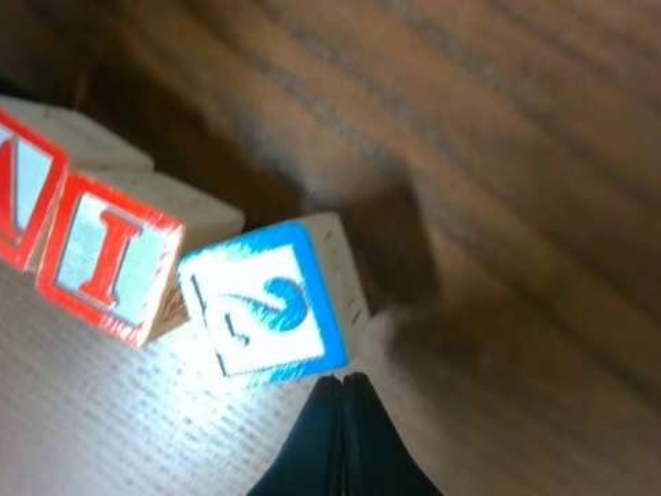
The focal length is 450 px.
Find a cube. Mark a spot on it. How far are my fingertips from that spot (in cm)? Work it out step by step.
Where the fingertips would meet: at (335, 410), depth ≈ 9.5 cm
Cube: at (271, 287), depth ≈ 8.6 cm
Ahead = object depth - fingertip depth = 8.6 - 9.5 = -0.9 cm
Right of the fingertips ≈ -1.2 cm
Down from the fingertips ≈ -2.7 cm
Distance = sqrt(ahead^2 + right^2 + down^2) = sqrt((-0.9)^2 + (-1.2)^2 + (-2.7)^2) = 3.1 cm
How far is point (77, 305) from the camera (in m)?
0.096
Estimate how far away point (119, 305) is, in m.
0.093
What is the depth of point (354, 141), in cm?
11.0
